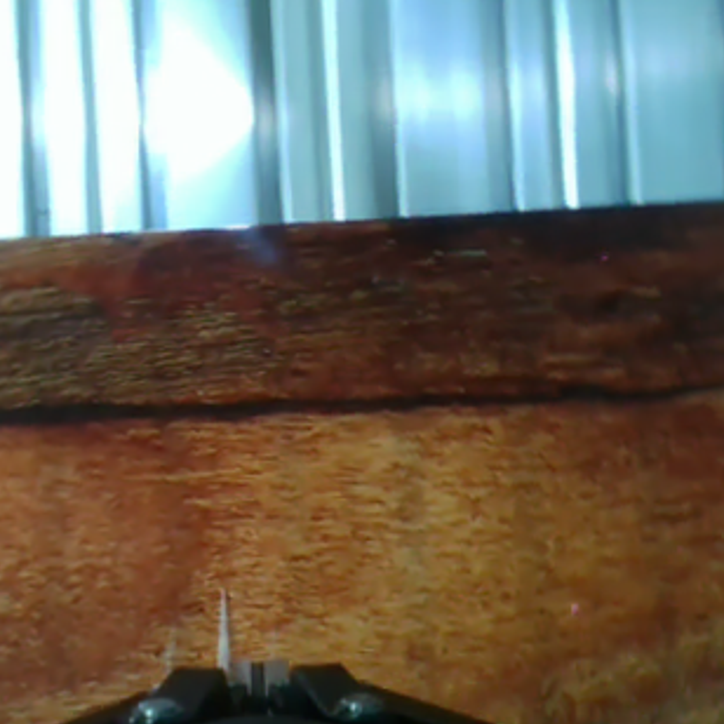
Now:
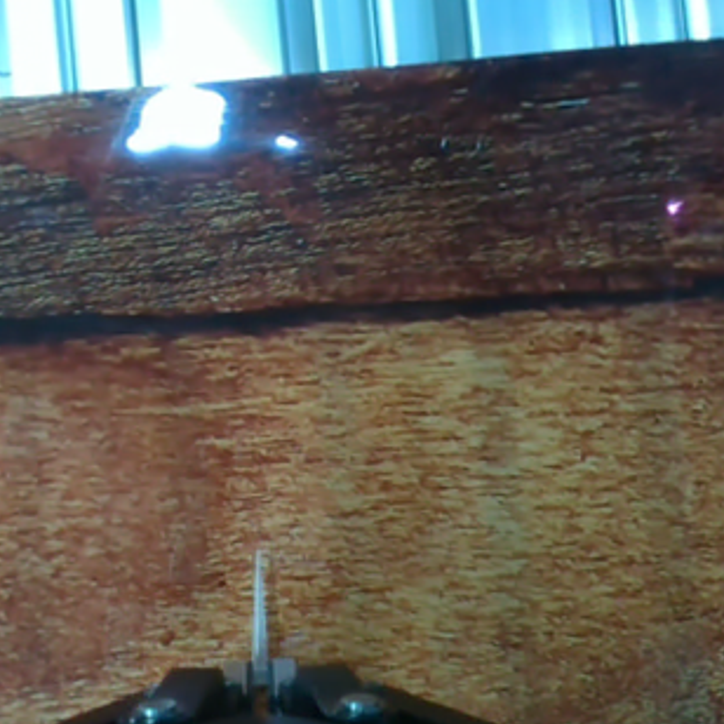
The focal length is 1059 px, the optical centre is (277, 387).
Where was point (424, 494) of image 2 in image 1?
[354, 544]
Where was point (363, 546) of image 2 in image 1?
[307, 582]
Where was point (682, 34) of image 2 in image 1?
[559, 203]
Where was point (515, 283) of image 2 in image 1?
[427, 386]
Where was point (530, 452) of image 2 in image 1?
[434, 513]
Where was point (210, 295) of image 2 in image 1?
[196, 389]
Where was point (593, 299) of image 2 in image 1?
[484, 400]
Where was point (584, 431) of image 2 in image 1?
[474, 498]
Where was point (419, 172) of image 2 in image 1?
[357, 301]
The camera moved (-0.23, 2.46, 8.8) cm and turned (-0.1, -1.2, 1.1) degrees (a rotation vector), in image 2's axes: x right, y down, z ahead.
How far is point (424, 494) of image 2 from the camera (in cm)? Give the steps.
In image 1: (354, 544)
Lens distortion: small
Corrected for the turn = (354, 544) rotated by (0.1, 1.2, -1.1) degrees = (379, 541)
Parallax in y = 541 − 494 = 47 px
Pixels from centre = 541 − 387 = 154 px
Depth = (focal length × move down − pixels from centre × move ahead) / parallax = (1059 × 2.46 − 154 × 8.8) / 47 = (2605.14 − 1355.2) / 47 = 1249.94 / 47 = 26.6 cm
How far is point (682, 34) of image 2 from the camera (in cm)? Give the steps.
In image 1: (559, 203)
Lens distortion: small
Corrected for the turn = (559, 203) rotated by (0.1, 1.2, -1.1) degrees = (579, 194)
Parallax in y = 194 − 34 = 160 px
Pixels from centre = 194 − 387 = -193 px
Depth = (focal length × move down − pixels from centre × move ahead) / parallax = (1059 × 2.46 − (-193) × 8.8) / 160 = (2605.14 − (-1698.4)) / 160 = 4303.54 / 160 = 26.9 cm
